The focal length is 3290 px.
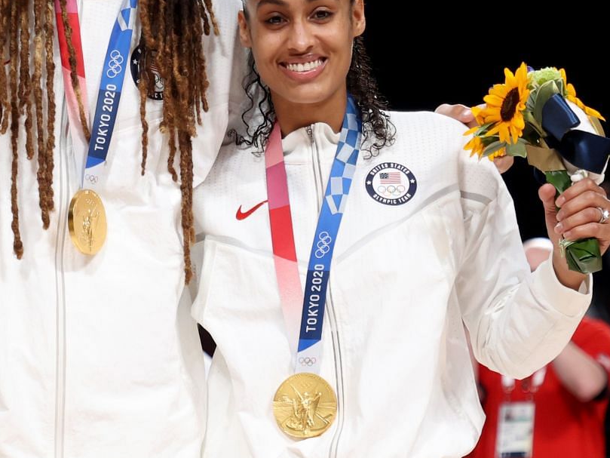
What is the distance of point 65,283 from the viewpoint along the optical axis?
5.41 m

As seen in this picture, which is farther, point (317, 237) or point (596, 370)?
point (596, 370)

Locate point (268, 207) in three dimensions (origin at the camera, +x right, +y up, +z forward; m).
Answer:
(-0.06, 0.04, 5.78)

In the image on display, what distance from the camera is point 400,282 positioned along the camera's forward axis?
5.70 metres

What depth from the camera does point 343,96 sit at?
6143 millimetres

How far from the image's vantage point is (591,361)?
10.8 metres

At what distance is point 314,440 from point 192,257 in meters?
0.44

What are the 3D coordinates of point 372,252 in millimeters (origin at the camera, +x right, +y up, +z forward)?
(116, -40, 5712)

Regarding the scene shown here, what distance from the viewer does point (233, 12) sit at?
6.18 m

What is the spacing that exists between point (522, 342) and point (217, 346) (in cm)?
52

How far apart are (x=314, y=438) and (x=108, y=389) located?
0.36 meters

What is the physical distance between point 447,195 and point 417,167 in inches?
2.9

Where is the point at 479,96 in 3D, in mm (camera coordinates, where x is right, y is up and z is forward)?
(1273, 965, 24106)

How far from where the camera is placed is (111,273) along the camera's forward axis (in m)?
5.46

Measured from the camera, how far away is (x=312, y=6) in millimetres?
5849

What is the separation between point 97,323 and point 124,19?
0.65 m

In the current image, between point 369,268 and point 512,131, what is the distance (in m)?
0.34

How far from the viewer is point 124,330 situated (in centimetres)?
543

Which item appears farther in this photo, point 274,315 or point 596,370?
point 596,370

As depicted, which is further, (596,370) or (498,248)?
(596,370)

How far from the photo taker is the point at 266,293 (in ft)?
18.5
